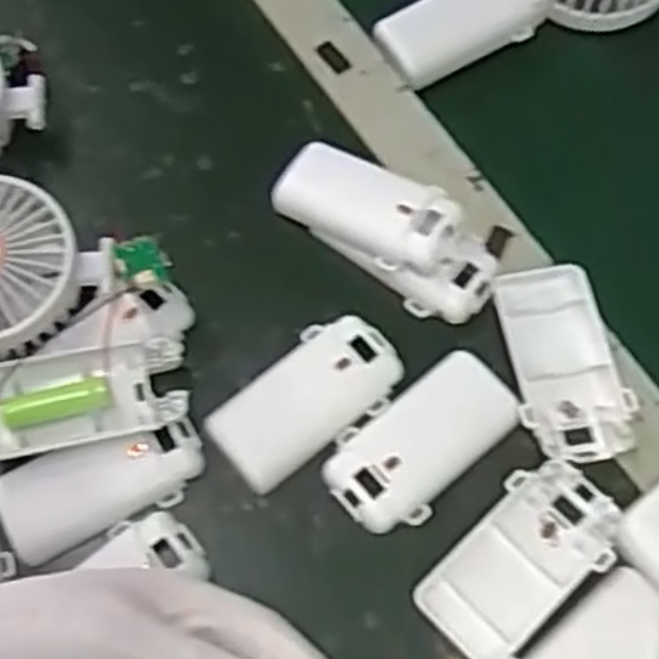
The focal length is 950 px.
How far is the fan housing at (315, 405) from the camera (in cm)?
44.9
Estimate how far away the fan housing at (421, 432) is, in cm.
43.9
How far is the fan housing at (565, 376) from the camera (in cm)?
45.2
